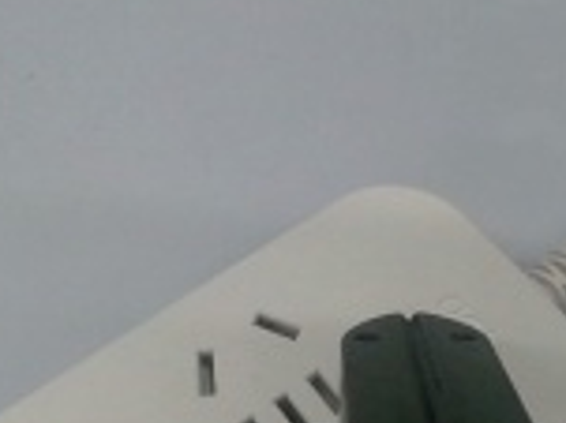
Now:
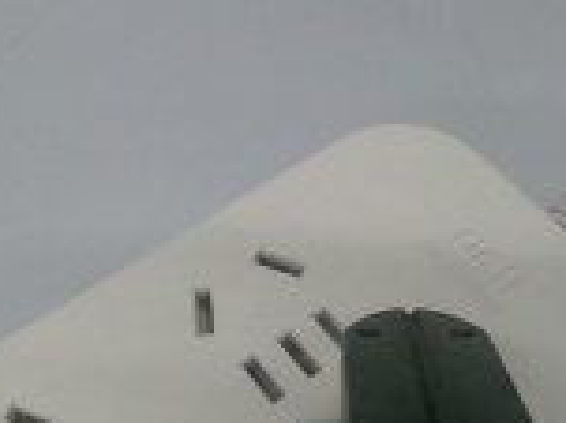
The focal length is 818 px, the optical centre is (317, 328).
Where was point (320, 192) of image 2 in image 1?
[317, 255]
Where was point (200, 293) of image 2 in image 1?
[203, 354]
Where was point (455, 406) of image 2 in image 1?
on the gripper
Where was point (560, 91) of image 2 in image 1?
[553, 133]
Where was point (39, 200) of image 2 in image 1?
[54, 238]
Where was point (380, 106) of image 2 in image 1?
[379, 147]
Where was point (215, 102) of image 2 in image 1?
[221, 141]
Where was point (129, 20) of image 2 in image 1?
[139, 55]
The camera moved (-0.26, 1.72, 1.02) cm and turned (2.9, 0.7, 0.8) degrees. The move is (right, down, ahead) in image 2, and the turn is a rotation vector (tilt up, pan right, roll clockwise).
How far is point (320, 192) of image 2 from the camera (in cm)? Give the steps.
Same point in image 1: (317, 255)
Lens distortion: small
With the camera's turn undone = (317, 255) rotated by (-2.9, -0.7, -0.8) degrees = (306, 297)
Disparity in y = 297 - 192 = 105 px
Pixels from centre = 297 - 328 = -31 px
Depth = (focal length * move down - pixels from centre * move ahead) / disparity = (818 * 1.72 - (-31) * 1.02) / 105 = (1406.96 - (-31.62)) / 105 = 1438.58 / 105 = 13.7 cm
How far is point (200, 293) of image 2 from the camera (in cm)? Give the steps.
Same point in image 1: (203, 354)
Lens distortion: small
With the camera's turn undone = (203, 354) rotated by (-2.9, -0.7, -0.8) degrees = (193, 397)
Disparity in y = 397 - 293 = 104 px
Pixels from centre = 397 - 328 = 69 px
Depth = (focal length * move down - pixels from centre * move ahead) / disparity = (818 * 1.72 - 69 * 1.02) / 104 = (1406.96 - 70.38) / 104 = 1336.58 / 104 = 12.9 cm
